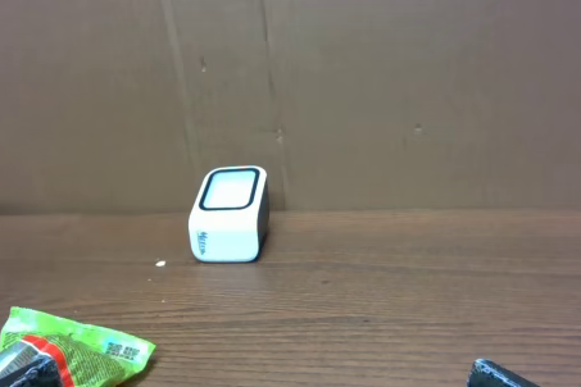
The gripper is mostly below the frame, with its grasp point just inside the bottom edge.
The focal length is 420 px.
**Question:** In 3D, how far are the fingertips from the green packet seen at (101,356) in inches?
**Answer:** 11.9 inches.

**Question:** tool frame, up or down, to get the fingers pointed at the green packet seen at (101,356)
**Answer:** Down.

